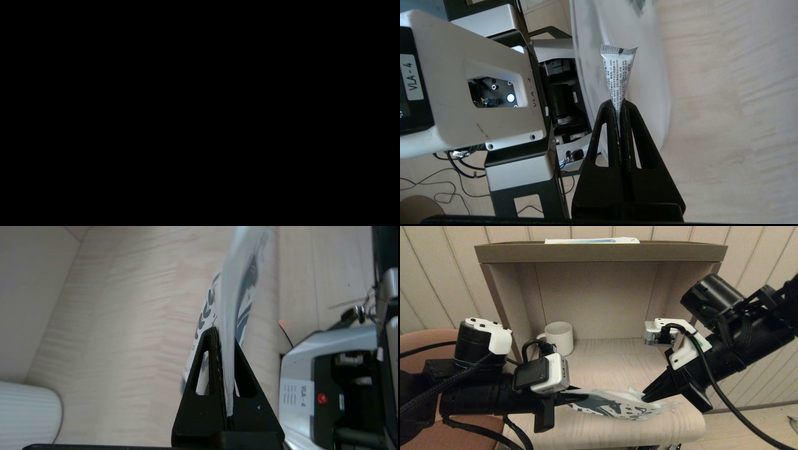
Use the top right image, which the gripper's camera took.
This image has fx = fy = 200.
Let me know the depth of the surface at x=496, y=179. Use mm.
434
Estimate how far from the lens the surface at x=763, y=62 is. Use mm.
195
please estimate depth for the bag seen at x=648, y=80
Use mm.
217
How far away does the surface at x=649, y=37 sit from the point where this was shot in mm?
217
Is the surface at x=508, y=19 further away from the camera than the surface at x=449, y=59? Write 1 for yes and 0 for no.
1
